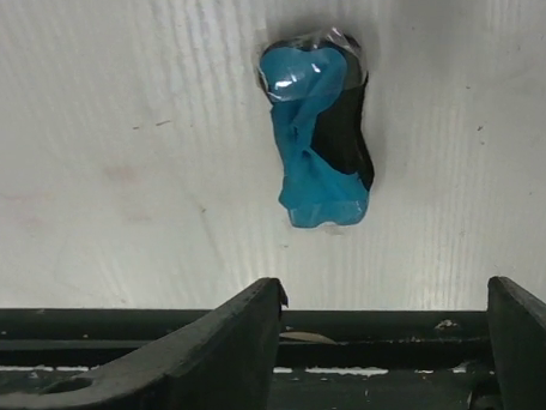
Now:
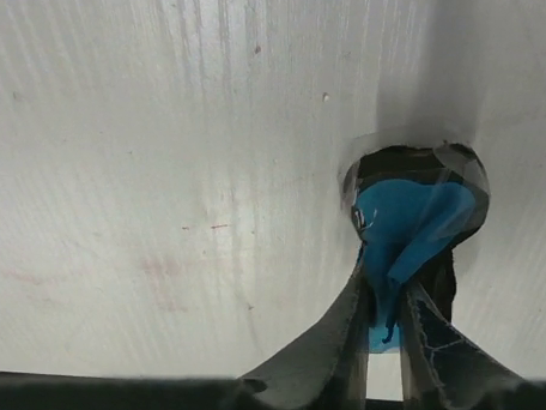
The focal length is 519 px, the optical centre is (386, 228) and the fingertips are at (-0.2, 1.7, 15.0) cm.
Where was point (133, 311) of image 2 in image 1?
[105, 225]
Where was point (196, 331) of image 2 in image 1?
[162, 242]
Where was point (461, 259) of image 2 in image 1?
[374, 136]
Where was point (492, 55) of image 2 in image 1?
out of view
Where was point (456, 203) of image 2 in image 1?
[332, 64]
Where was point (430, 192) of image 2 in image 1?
[311, 57]
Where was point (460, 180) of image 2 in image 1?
[331, 44]
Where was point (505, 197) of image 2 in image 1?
[393, 64]
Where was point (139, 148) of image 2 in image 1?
[88, 49]
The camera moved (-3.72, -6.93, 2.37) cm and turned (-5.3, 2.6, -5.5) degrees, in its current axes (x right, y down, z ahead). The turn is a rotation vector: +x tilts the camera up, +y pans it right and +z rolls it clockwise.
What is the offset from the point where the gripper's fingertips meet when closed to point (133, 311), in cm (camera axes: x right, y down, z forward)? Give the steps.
Same point in image 1: (105, 225)
Lens distortion: small
Corrected for the turn = (105, 225) rotated by (5.3, -2.6, 5.5) degrees = (76, 147)
Shift in y = 147 - 311 = -164 px
Pixels from centre = 147 - 228 = -81 px
Depth = (focal length * move down - pixels from centre * move ahead) / shift = (519 * (-6.93) - (-81) * 2.37) / (-164) = (-3596.67 - (-191.97)) / (-164) = -3404.7 / (-164) = 20.8 cm
Right of the camera = (x - centre x) * depth / focal length = (133 - 386) * 20.8 / 519 = -10.1 cm
Down from the camera = (y - centre y) * depth / focal length = (311 - 228) * 20.8 / 519 = 3.3 cm
From the fingertips = (right, down, depth) - fingertips = (-10.1, 3.3, 20.8) - (-0.2, 1.7, 15.0) = (-9.9, 1.6, 5.8) cm
Between the fingers? no
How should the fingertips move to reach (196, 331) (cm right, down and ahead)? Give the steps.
Same point in image 1: (162, 242)
Lens distortion: small
Corrected for the turn = (162, 242) rotated by (5.3, -2.6, 5.5) degrees = (135, 171)
Shift in y = 171 - 331 = -160 px
Pixels from centre = 171 - 228 = -57 px
Depth = (focal length * move down - pixels from centre * move ahead) / shift = (519 * (-6.93) - (-57) * 2.37) / (-160) = (-3596.67 - (-135.09)) / (-160) = -3461.58 / (-160) = 21.6 cm
Right of the camera = (x - centre x) * depth / focal length = (196 - 386) * 21.6 / 519 = -7.9 cm
Down from the camera = (y - centre y) * depth / focal length = (331 - 228) * 21.6 / 519 = 4.3 cm
From the fingertips = (right, down, depth) - fingertips = (-7.9, 4.3, 21.6) - (-0.2, 1.7, 15.0) = (-7.7, 2.6, 6.6) cm
Between the fingers? no
